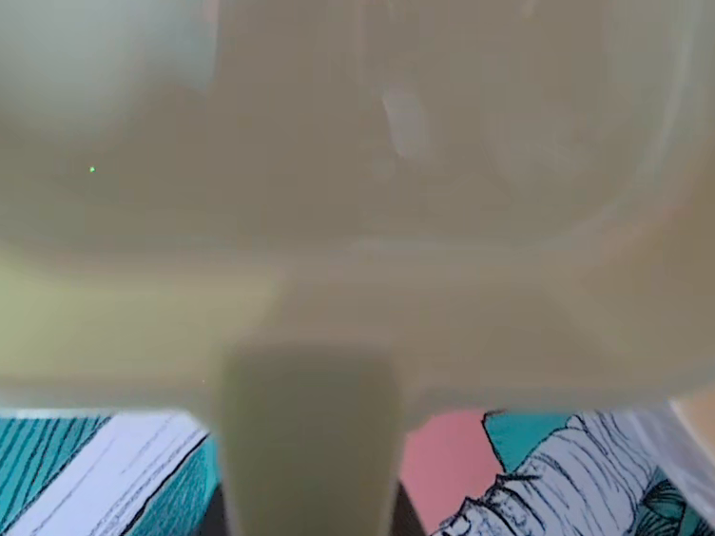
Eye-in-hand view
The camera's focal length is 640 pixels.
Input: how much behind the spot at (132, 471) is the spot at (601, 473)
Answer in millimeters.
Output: Around 83 mm.
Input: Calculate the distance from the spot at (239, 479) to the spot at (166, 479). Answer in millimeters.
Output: Around 340 mm.
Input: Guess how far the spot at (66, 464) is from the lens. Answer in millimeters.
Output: Around 367 mm.
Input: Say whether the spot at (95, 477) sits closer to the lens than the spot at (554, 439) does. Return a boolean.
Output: True
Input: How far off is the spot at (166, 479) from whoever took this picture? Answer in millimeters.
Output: Around 382 mm.
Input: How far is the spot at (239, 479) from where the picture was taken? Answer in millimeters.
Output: Around 69 mm.
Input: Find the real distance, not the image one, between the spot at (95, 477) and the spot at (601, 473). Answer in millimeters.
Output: Around 317 mm.
